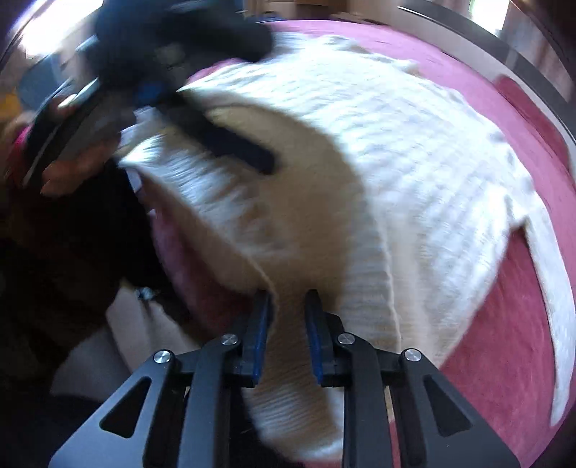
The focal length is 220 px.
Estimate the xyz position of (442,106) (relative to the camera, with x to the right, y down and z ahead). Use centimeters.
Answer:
(24.0, -20.1, 22.6)

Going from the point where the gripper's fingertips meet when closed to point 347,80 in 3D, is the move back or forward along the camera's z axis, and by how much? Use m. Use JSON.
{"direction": "forward", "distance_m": 0.102}

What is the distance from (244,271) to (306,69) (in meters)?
0.29

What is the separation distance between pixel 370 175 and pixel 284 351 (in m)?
0.13

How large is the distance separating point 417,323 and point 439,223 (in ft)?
0.26

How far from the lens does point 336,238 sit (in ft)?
0.40

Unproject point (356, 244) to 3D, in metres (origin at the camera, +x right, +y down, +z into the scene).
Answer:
(0.041, 0.003, 0.121)

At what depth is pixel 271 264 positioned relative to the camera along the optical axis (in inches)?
4.41

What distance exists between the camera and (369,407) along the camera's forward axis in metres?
0.04

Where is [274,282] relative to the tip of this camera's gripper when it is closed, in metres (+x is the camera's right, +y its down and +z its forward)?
(-0.005, -0.015, -0.018)

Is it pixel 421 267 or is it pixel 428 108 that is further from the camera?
pixel 428 108

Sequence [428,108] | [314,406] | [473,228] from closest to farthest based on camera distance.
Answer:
1. [314,406]
2. [473,228]
3. [428,108]

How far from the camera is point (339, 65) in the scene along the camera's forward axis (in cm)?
25.5

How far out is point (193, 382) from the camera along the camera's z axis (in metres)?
0.05

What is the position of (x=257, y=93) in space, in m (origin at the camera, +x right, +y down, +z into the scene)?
(-0.028, -0.164, 0.211)

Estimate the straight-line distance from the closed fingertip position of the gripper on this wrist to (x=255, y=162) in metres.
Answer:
0.09

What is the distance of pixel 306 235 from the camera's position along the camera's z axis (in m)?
0.12

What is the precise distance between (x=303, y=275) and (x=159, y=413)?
0.09 m

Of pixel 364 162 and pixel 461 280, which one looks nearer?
pixel 461 280

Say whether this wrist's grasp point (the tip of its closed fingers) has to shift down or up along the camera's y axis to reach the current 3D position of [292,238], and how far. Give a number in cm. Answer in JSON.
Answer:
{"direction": "up", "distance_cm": 3.7}

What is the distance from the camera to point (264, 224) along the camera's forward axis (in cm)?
12.1

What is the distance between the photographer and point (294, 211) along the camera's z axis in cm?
12.5

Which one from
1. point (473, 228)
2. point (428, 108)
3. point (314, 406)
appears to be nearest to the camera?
point (314, 406)

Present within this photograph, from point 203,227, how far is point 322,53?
1.213ft

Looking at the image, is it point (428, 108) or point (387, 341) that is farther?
point (428, 108)

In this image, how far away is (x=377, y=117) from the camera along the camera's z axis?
0.639 ft

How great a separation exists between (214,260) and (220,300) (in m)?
0.02
